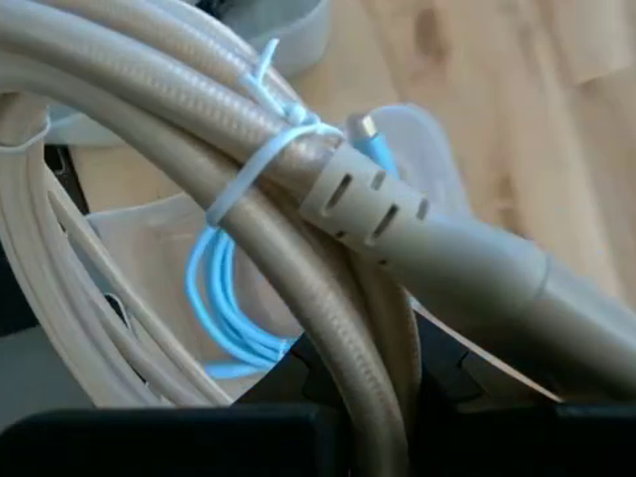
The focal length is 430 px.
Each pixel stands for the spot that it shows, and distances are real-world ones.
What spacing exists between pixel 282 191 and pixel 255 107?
0.012 m

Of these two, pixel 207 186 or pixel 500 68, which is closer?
pixel 207 186

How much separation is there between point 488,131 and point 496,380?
23.7 cm

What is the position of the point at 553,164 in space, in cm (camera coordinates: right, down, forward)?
(14.8, -4.6, 26.5)

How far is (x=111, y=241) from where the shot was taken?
29.4cm

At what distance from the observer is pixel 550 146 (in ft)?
0.867

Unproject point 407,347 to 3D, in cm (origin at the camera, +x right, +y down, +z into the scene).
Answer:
(1.5, 1.8, 6.9)

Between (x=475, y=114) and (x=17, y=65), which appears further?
(x=475, y=114)

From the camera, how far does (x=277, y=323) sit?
0.952ft

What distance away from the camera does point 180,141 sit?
61mm

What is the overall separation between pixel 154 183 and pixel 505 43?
24.4cm

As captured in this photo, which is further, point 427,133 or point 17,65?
point 427,133

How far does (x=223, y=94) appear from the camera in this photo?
2.37 inches

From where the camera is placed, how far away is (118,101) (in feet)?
0.204

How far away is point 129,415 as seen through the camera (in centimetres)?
3.6

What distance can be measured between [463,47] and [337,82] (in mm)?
81

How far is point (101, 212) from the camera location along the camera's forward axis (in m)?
0.295
